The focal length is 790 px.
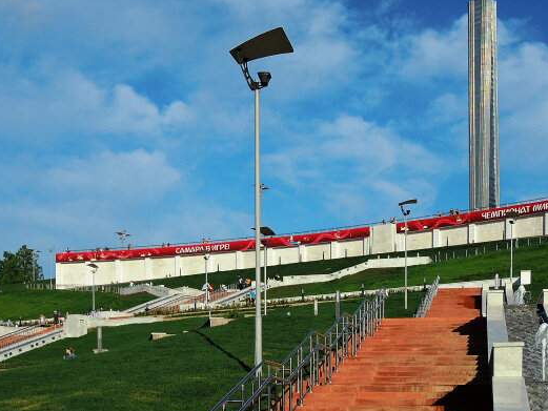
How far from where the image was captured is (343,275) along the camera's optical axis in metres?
71.9

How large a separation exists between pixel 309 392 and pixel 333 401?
0.85 metres

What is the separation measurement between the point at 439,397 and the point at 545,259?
46633mm

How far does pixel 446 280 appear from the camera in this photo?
171 feet

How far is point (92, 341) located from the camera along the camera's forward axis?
36208 millimetres

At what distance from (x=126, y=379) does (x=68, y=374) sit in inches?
102

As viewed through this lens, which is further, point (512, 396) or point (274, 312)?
point (274, 312)

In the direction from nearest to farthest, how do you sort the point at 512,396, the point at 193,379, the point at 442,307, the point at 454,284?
1. the point at 512,396
2. the point at 193,379
3. the point at 442,307
4. the point at 454,284

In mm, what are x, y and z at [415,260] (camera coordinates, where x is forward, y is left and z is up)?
(73327, -13320, -5160)

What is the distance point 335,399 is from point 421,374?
206cm

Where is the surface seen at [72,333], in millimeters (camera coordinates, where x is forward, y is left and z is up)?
(41522, 10684, -6814)

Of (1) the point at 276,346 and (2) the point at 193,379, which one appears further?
(1) the point at 276,346

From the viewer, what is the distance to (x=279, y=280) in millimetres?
71006

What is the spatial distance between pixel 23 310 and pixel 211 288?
17.9 m

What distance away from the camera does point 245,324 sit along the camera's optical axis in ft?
95.0

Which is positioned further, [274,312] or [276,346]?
[274,312]

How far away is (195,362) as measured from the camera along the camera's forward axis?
1952 cm

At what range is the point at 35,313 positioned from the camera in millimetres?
70560

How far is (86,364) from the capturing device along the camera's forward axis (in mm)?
20904

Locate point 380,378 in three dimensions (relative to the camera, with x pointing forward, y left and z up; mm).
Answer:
(15228, -2091, -3417)

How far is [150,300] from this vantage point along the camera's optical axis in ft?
221

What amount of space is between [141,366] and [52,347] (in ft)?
65.2

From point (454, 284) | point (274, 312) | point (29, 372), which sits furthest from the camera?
point (454, 284)
